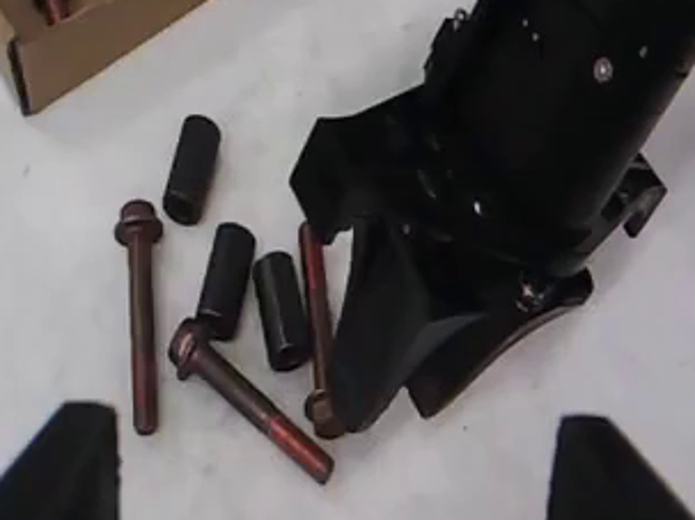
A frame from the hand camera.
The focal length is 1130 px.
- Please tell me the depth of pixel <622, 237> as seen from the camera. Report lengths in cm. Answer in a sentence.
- It's roughly 41.5 cm from the lens.
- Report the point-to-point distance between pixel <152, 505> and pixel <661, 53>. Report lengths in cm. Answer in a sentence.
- That's roughly 21.2 cm.
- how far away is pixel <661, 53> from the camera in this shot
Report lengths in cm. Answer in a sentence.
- That's 24.2 cm.
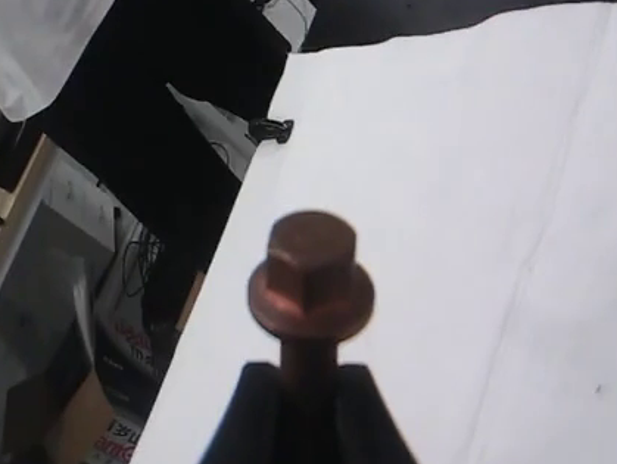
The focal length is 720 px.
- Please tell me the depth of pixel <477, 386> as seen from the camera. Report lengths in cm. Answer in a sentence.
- It's roughly 40.5 cm from the lens.
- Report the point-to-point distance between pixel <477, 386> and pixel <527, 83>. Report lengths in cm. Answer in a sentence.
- That's roughly 20.8 cm.
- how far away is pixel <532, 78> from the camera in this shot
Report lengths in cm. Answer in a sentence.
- That's 48.4 cm.
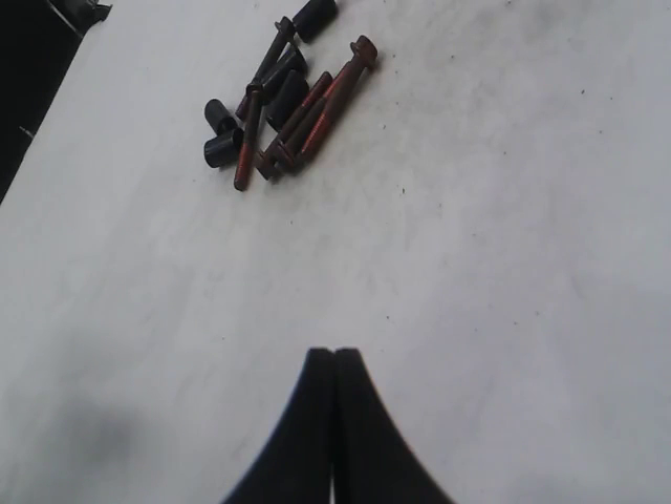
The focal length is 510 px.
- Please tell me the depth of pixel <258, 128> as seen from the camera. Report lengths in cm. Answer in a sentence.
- It's roughly 34.9 cm from the lens.
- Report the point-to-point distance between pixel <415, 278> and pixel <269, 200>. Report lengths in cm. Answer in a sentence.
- That's roughly 12.0 cm.
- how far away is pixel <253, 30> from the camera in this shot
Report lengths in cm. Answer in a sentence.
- That's 42.6 cm.
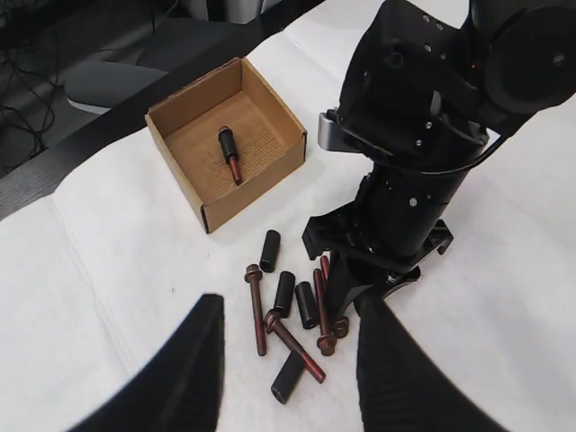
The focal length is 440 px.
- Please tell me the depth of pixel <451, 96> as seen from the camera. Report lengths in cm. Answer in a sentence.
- It's roughly 23.4 cm from the lens.
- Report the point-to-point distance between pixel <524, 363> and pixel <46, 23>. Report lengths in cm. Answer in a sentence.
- That's roughly 195.2 cm.
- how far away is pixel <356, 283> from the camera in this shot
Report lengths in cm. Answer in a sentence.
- That's 33.0 cm.
